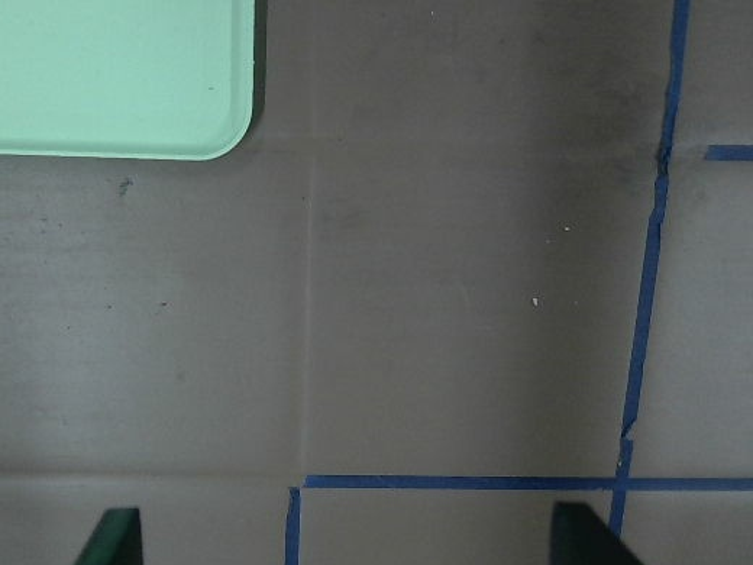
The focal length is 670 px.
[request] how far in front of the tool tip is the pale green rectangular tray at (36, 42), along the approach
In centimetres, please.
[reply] The along-axis distance from the fingertips to the pale green rectangular tray works out to 27 cm.
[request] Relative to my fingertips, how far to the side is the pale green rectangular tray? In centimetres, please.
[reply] The TCP must translate sideways to align with the pale green rectangular tray, by 17 cm to the left.
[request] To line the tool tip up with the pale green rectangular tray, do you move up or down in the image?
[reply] To be aimed dead at the pale green rectangular tray, I should move in my camera view up.
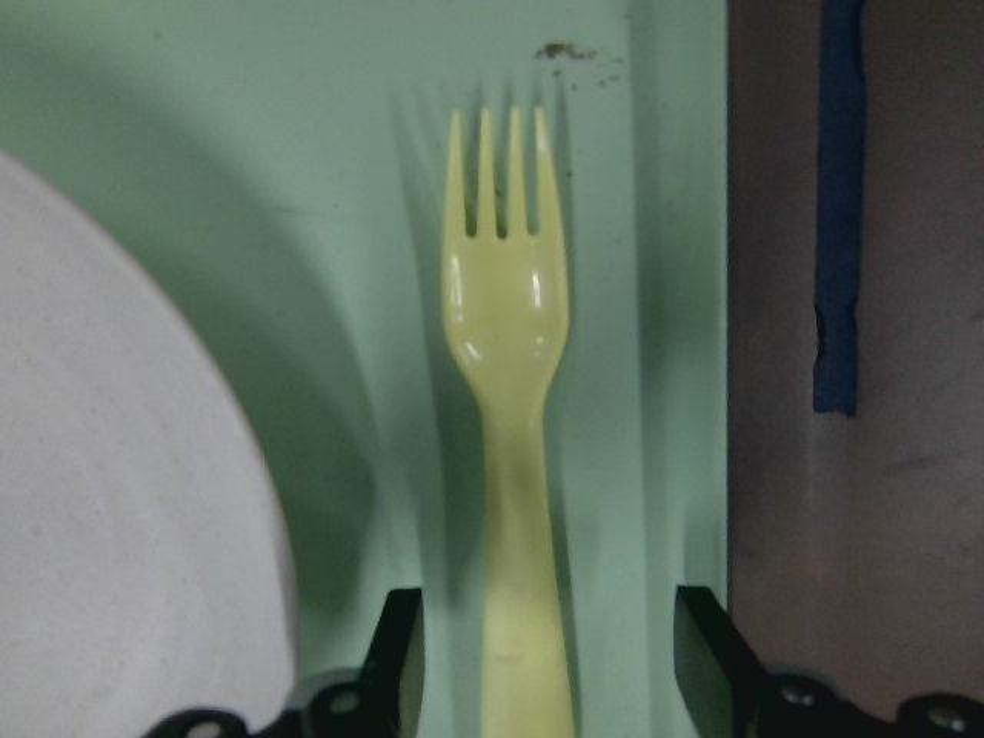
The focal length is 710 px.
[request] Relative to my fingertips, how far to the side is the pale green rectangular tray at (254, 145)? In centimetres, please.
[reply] The TCP must translate sideways to align with the pale green rectangular tray, by 6 cm to the left.
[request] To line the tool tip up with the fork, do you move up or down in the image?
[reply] To be aimed dead at the fork, I should move in my camera view up.
